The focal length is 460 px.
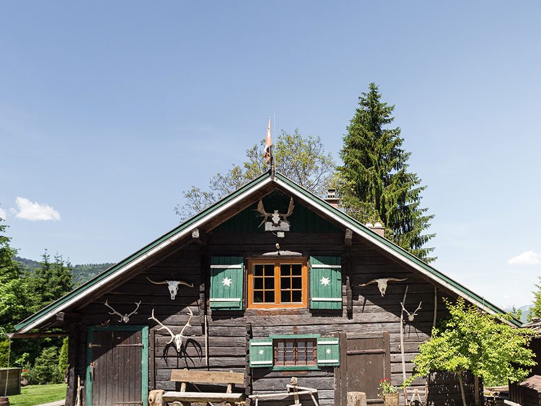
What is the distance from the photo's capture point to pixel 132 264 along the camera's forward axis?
13138mm

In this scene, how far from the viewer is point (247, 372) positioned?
13.2 metres

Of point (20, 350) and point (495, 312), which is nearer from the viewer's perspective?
point (495, 312)

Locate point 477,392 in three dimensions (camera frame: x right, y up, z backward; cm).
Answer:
(586, -536, -1253)

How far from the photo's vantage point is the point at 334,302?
1335cm

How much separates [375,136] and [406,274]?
16.8 m

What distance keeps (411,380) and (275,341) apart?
3939 millimetres

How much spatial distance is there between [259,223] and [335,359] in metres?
4.58

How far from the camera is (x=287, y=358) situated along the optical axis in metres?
13.4

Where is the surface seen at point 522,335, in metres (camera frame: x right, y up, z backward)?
(6.75, -3.54, -11.84)

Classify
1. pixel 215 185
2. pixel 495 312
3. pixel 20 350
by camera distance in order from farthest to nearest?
1. pixel 215 185
2. pixel 20 350
3. pixel 495 312

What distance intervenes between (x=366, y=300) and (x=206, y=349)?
486 cm

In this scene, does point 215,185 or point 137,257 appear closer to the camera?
point 137,257

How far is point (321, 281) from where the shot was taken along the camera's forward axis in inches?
530

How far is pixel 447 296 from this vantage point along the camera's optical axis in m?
13.3

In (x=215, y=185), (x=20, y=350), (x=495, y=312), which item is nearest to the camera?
(x=495, y=312)

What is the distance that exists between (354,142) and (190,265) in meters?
17.9

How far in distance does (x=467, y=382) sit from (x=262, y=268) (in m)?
6.91

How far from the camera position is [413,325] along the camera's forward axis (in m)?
13.2

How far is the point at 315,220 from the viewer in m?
14.0

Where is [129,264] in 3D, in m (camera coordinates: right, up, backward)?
(-3.92, -1.74, -13.14)

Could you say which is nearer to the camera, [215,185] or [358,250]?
[358,250]

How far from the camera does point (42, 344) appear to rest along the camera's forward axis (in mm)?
28460
